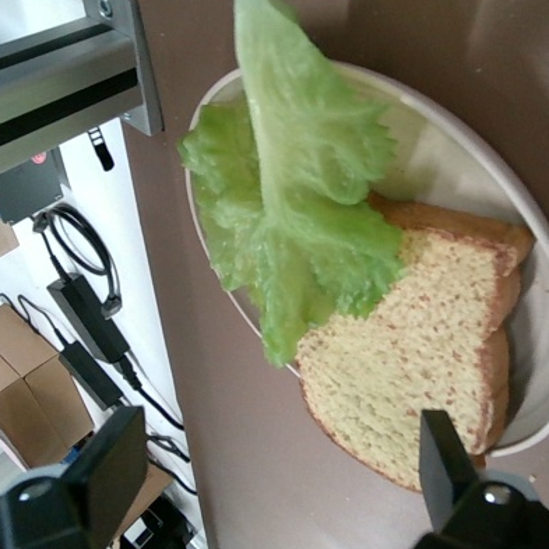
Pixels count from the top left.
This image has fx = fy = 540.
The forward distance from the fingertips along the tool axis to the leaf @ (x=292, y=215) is 38mm.
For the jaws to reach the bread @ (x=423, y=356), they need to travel 52mm to the right, 3mm up and 55mm forward.
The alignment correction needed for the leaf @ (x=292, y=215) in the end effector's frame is 1mm to the right and 62mm up.
